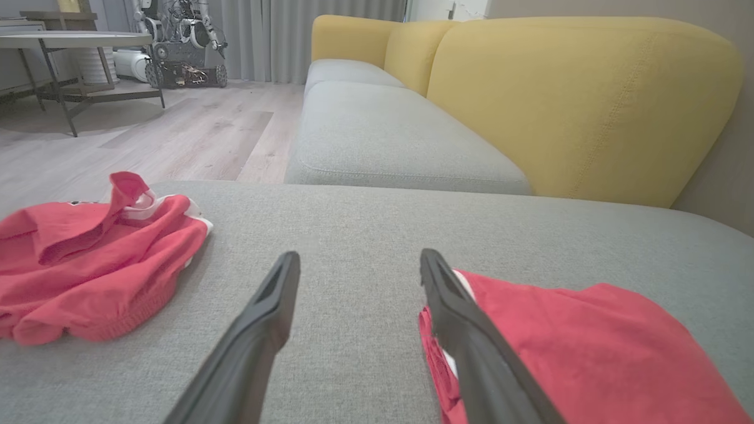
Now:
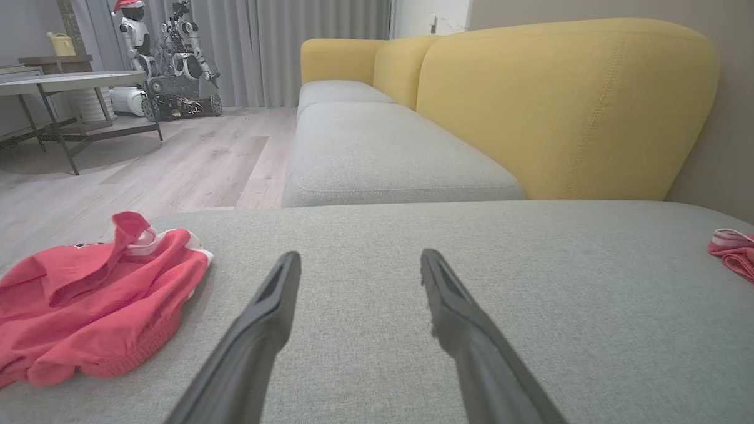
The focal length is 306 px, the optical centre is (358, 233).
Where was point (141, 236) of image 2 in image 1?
[139, 199]
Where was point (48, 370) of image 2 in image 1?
[35, 329]
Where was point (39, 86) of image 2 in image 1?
[40, 41]
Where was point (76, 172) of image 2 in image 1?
[75, 134]
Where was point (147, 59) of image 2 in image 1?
[154, 22]
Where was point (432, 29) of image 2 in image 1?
[450, 14]
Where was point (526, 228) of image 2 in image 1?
[534, 224]
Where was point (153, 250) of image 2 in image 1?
[151, 214]
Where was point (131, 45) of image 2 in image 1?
[138, 6]
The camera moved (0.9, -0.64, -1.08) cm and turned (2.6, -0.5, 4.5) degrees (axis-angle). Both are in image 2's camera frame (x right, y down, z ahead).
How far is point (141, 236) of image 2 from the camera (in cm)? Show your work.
In image 1: (139, 199)
Lens distortion: small
With the camera's turn undone = (139, 199) rotated by (-2.6, 0.5, -4.5) degrees = (142, 230)
Disparity in y = 230 - 236 = -6 px, too small to triangulate
Estimated depth ≈ 30.2 cm
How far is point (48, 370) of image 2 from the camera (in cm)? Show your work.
In image 1: (35, 329)
Lens distortion: too large to triangulate
Estimated depth ≈ 20.4 cm
